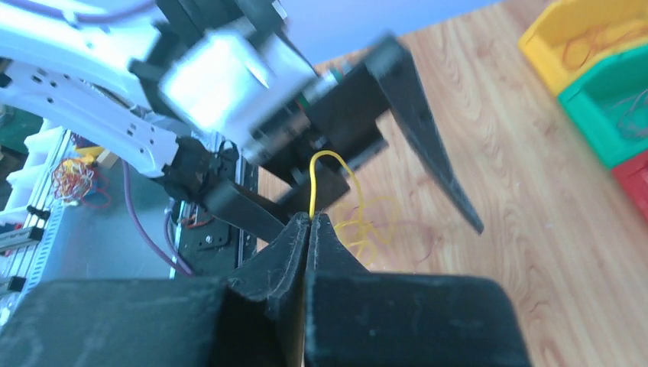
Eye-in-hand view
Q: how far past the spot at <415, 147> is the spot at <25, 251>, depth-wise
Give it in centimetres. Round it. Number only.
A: 54
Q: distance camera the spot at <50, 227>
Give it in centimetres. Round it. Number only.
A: 74
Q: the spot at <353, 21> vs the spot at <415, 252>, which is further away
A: spot at <353, 21>
